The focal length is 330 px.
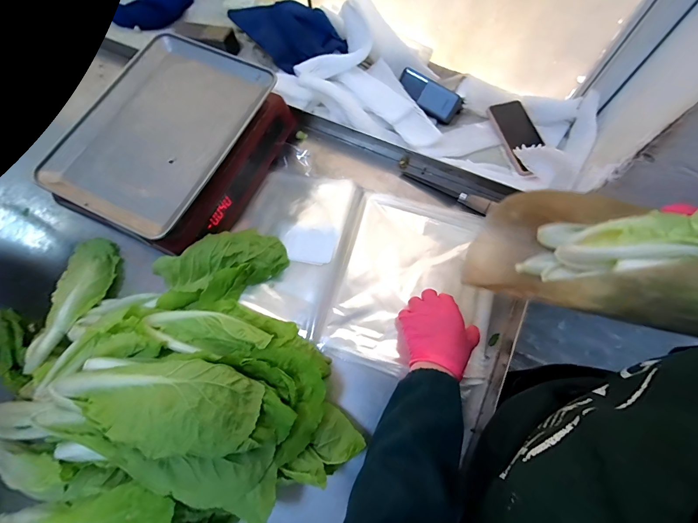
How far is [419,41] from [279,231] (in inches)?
19.23

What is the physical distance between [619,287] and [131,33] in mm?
1066

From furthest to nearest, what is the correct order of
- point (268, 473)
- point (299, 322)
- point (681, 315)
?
1. point (299, 322)
2. point (268, 473)
3. point (681, 315)

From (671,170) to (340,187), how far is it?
428 millimetres

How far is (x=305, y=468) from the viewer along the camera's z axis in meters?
0.40

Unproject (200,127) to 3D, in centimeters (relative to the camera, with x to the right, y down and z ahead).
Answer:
(-23.0, -20.8, 51.1)

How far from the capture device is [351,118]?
59.3 centimetres

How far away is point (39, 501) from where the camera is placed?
16.51 inches

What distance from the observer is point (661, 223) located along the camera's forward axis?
32.4 centimetres

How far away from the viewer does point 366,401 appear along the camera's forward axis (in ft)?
1.57

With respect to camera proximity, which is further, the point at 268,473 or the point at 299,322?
the point at 299,322

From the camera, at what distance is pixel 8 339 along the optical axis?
0.48 meters

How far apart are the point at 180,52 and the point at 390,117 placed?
375 millimetres

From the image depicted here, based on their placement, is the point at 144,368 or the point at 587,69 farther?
the point at 587,69

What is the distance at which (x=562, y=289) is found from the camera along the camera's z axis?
0.35 meters

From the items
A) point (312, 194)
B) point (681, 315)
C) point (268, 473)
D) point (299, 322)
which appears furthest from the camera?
point (312, 194)

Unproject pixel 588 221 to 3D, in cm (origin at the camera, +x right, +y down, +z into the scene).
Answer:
(28.6, -4.8, 39.4)

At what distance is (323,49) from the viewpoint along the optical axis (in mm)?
668

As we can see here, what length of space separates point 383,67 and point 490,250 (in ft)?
1.47

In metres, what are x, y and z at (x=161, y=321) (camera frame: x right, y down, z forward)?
(-0.254, 0.082, 0.446)

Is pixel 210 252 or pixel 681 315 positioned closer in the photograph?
pixel 681 315

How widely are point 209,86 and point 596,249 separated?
574mm

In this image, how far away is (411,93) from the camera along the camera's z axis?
2.141 ft
